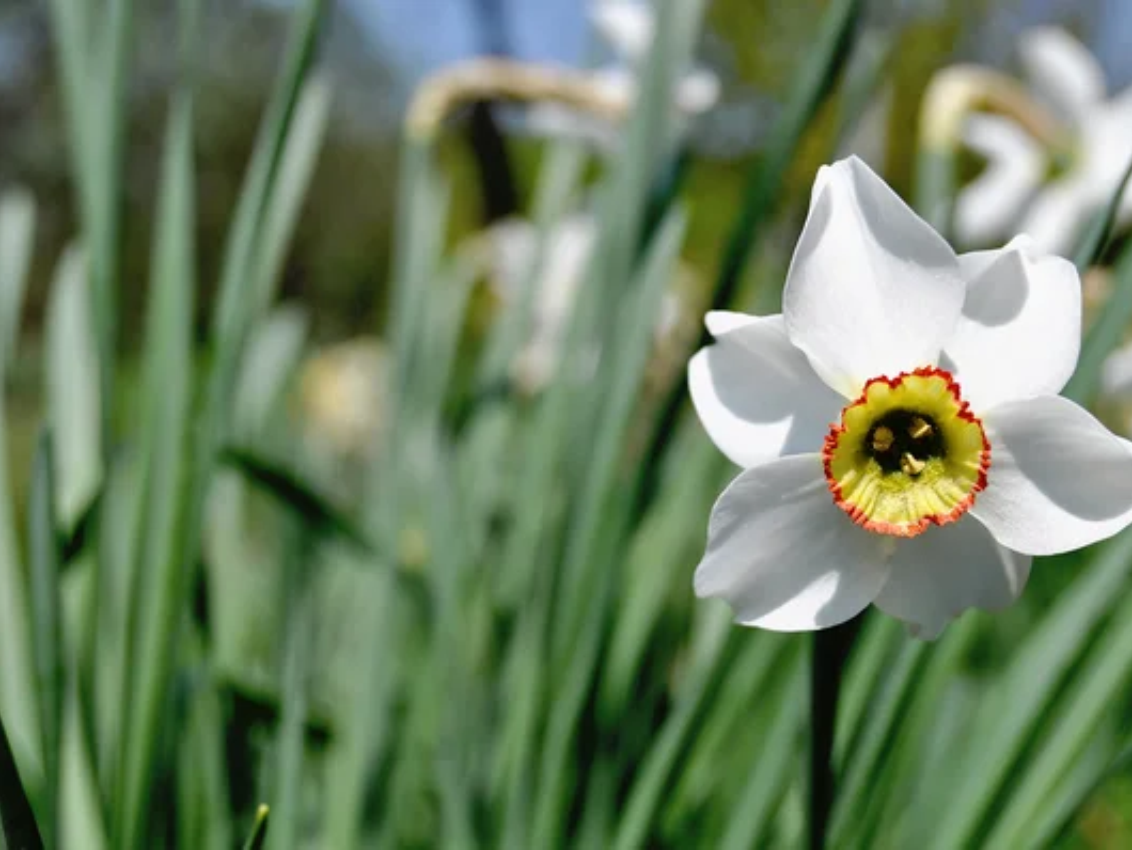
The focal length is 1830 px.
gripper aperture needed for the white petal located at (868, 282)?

2.2 cm

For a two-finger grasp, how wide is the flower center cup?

2.0 cm

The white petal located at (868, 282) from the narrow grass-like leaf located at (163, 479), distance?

14.4 cm

